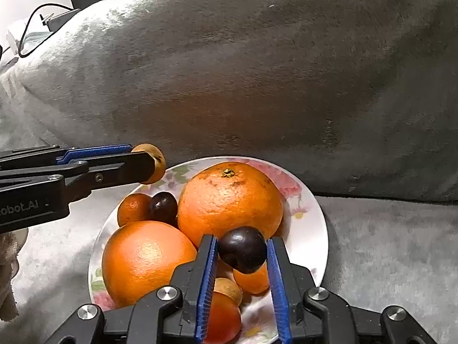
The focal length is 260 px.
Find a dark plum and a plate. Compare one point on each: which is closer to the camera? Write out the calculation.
Dark plum: at (243, 245), depth ≈ 11.7 cm
Plate: at (304, 228), depth ≈ 17.1 cm
Depths: 11.7 < 17.1
Closer: dark plum
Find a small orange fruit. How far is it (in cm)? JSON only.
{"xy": [141, 255], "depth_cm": 13.0}
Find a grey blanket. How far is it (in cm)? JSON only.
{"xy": [413, 262], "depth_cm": 15.1}
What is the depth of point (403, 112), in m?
0.150
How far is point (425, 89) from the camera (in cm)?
13.2
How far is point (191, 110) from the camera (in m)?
0.200
